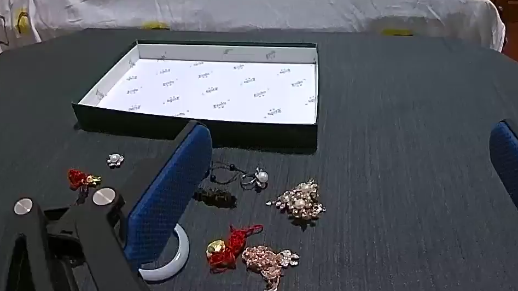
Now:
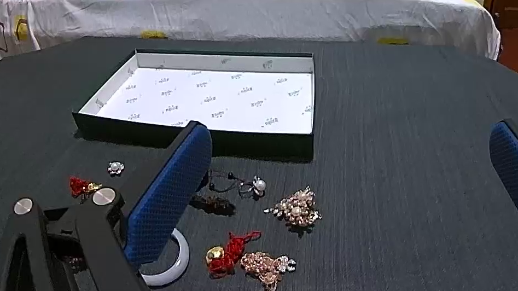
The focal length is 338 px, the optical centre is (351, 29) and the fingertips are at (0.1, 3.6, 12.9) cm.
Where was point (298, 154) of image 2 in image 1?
[301, 145]
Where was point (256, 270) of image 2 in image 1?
[258, 264]
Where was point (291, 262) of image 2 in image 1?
[294, 256]
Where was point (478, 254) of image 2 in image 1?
[486, 248]
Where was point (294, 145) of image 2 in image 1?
[297, 136]
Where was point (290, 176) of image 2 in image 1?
[293, 167]
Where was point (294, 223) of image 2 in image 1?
[297, 216]
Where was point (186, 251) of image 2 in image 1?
[186, 245]
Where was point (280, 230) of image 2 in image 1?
[282, 222]
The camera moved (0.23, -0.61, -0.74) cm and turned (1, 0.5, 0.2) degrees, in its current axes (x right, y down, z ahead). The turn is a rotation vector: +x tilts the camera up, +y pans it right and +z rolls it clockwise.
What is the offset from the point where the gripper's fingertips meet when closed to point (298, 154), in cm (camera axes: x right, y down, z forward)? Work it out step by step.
In image 1: (301, 145)
Lens distortion: small
With the camera's turn undone = (301, 145) rotated by (-1, -0.5, -0.2) degrees = (298, 152)
Disparity in y = 152 - 154 = -2 px, too small to triangulate
Depth by eye ≈ 36.0 cm
Right of the camera ≈ -6.0 cm
Down from the camera ≈ 14.1 cm
From the fingertips = (right, down, depth) - fingertips = (-6.0, 14.1, 36.0) - (0.1, 3.6, 12.9) = (-6.1, 10.5, 23.1) cm
Would the fingertips close on that exact spot? no
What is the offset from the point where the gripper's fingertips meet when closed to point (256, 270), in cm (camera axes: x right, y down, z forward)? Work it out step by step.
In image 1: (258, 264)
Lens distortion: too large to triangulate
Depth by eye ≈ 21.7 cm
Right of the camera ≈ -7.8 cm
Down from the camera ≈ 19.8 cm
From the fingertips = (right, down, depth) - fingertips = (-7.8, 19.8, 21.7) - (0.1, 3.6, 12.9) = (-7.9, 16.2, 8.8) cm
Would the fingertips close on that exact spot? no
